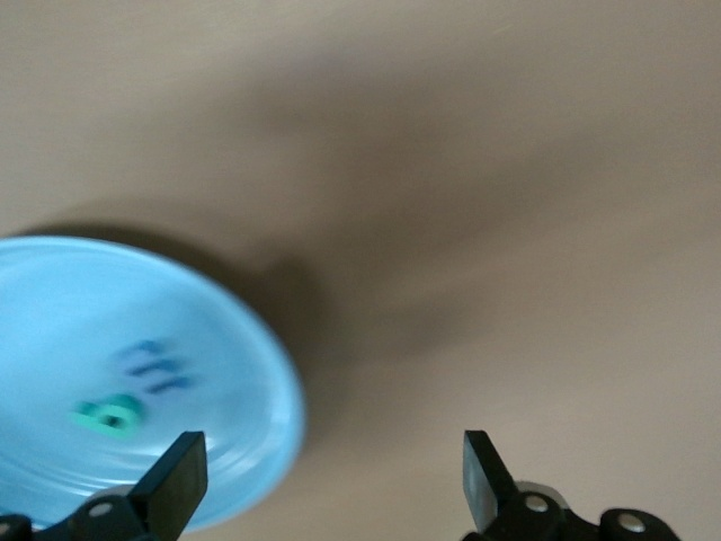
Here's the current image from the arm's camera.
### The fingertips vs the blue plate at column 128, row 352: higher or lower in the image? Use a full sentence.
The fingertips are lower in the image.

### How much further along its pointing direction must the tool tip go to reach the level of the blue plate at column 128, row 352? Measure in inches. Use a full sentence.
Depth-wise, along the approach, the blue plate at column 128, row 352 lies in front of the fingers by 2.4 inches.

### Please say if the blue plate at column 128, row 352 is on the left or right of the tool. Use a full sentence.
Compared with the jaws, the blue plate at column 128, row 352 is off to the left.

